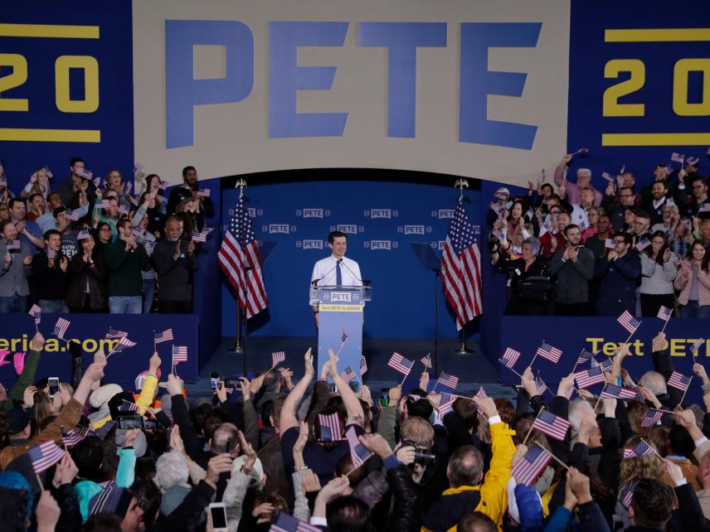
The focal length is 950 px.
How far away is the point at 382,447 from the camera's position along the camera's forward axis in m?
4.76

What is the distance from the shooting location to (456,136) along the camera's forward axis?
1566 cm

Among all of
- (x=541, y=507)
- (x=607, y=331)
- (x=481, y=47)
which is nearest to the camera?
(x=541, y=507)

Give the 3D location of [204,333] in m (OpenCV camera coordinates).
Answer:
(-2.20, 0.99, 13.94)

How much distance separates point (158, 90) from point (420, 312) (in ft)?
18.8

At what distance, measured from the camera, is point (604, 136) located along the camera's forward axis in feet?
51.5

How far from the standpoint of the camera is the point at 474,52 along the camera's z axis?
15.5 meters

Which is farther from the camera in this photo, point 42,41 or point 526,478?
point 42,41

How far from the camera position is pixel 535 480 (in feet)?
17.3

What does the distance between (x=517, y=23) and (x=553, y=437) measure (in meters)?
10.7

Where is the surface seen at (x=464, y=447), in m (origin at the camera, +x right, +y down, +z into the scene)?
(0.59, 0.99, 5.18)

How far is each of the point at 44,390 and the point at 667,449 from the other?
4.57 m

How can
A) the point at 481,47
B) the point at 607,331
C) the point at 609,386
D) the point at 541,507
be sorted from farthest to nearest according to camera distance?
the point at 481,47 > the point at 607,331 > the point at 609,386 > the point at 541,507

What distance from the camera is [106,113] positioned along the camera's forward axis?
1571cm

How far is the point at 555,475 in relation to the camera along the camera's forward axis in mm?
5611

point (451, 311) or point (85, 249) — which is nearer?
point (85, 249)

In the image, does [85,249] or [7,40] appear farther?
[7,40]

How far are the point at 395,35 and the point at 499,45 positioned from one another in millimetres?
1704

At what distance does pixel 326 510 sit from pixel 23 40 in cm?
1321

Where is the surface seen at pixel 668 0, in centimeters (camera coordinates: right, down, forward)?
(511, -433, 1554)

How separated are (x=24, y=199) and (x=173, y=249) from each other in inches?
149

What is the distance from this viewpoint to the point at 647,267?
12697 millimetres

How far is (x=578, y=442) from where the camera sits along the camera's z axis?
5.47 metres
